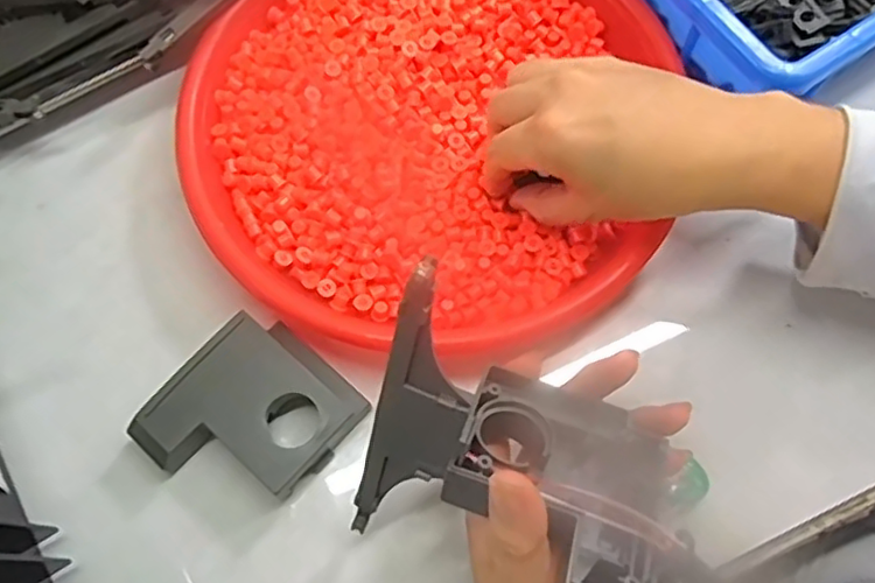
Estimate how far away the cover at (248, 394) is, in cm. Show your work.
Endpoints: (169, 473), (302, 340)
Real span ≈ 8.5 cm
Apparent span = sqrt((302 - 169)^2 + (473 - 340)^2) = 188 px
Focal length ≈ 700 px
Distance = focal length * real span / apparent span = 700 * 8.5 / 188 = 31.6 cm
